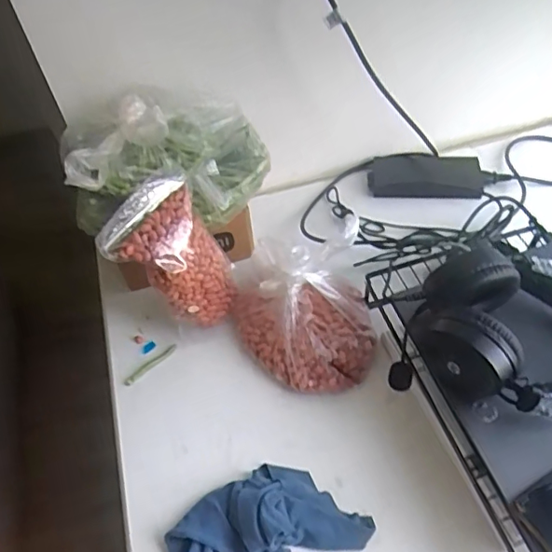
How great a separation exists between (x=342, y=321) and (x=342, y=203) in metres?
0.259

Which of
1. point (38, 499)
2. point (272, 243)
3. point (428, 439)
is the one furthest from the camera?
point (38, 499)

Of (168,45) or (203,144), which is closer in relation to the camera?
(203,144)

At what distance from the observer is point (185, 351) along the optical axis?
0.755 meters

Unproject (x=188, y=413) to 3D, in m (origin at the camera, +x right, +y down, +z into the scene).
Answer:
(-0.116, 0.182, 0.711)

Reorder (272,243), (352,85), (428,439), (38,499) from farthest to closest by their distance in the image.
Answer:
(38,499), (352,85), (272,243), (428,439)

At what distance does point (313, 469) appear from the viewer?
0.647m

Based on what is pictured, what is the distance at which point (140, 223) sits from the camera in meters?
0.672

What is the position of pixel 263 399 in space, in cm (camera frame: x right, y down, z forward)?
(-1.6, 16.1, 69.9)

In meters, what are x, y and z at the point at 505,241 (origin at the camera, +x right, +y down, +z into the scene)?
(0.331, -0.050, 0.772)

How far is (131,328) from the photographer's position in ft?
2.576

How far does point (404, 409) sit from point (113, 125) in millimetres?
517

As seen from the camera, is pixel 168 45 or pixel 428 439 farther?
pixel 168 45

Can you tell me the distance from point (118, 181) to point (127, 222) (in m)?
0.075

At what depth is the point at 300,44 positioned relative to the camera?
2.676 ft

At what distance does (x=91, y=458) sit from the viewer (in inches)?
55.95

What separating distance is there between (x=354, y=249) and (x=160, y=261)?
0.293 meters

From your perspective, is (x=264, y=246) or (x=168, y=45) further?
(x=168, y=45)

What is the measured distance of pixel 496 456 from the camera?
54.4 centimetres

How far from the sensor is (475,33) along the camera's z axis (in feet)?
2.980

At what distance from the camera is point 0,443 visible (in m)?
1.430

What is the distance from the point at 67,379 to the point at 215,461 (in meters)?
1.037

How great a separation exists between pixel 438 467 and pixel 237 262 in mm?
422
